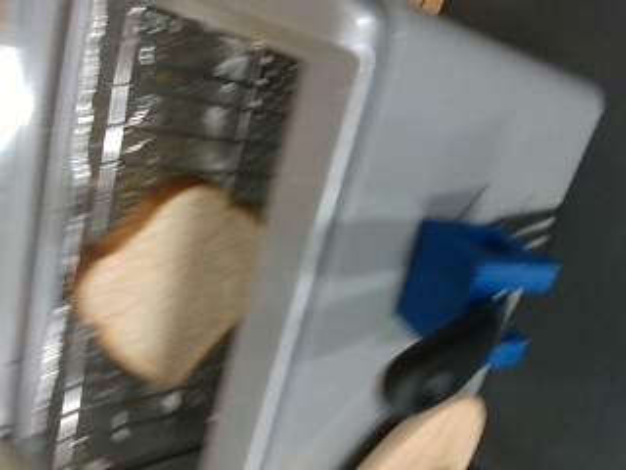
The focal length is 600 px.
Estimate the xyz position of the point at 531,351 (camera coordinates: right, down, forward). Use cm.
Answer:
(17.5, 10.0, 50.5)

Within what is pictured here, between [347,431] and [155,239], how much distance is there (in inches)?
5.16

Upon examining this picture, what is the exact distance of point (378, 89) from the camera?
0.670ft

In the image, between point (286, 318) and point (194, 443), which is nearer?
point (286, 318)

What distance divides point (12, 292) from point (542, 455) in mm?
426

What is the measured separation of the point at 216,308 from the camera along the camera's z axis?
0.336m

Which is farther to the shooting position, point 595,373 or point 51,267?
point 595,373

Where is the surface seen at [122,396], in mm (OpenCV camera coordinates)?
(-135, 110, 405)

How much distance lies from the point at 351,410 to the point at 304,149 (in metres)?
0.136

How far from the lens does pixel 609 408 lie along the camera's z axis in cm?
46.4

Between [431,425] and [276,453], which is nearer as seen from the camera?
[276,453]

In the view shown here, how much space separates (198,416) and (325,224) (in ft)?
0.885

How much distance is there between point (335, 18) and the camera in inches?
7.68

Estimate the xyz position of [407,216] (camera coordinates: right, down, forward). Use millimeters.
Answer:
(35, -7, 245)

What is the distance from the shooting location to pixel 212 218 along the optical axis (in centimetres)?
30.6

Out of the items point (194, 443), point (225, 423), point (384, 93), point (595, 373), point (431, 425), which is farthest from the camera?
point (595, 373)

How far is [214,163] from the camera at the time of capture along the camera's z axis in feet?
1.264

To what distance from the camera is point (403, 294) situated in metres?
0.264

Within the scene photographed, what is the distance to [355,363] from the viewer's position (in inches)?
10.56

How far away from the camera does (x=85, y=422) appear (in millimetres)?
382

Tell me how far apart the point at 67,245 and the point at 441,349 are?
0.747 feet

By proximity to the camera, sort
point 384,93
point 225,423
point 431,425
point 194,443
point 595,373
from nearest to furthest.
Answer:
point 384,93, point 225,423, point 431,425, point 194,443, point 595,373

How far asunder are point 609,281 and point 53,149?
39.8cm
